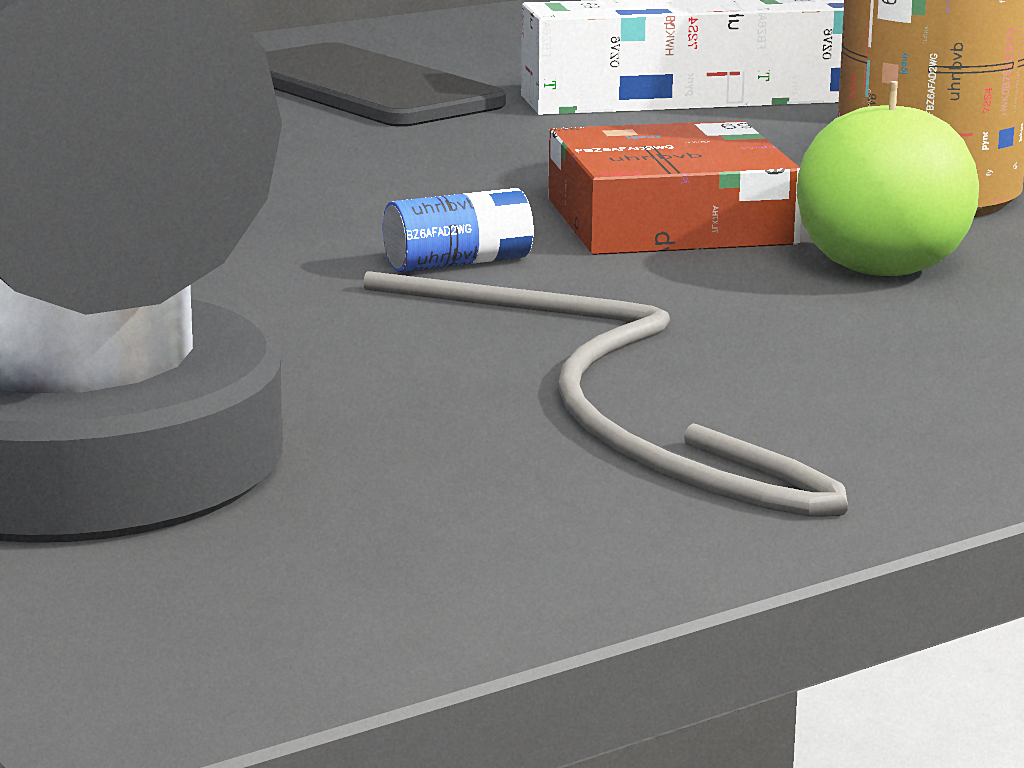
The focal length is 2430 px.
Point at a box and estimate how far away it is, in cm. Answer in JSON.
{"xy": [679, 54], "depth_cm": 112.1}
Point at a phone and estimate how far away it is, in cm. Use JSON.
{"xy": [378, 85], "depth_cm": 113.7}
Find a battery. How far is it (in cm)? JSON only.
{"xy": [457, 229], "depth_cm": 88.3}
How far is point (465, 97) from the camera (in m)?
1.12
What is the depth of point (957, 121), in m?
0.94
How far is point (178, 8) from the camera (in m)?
0.63
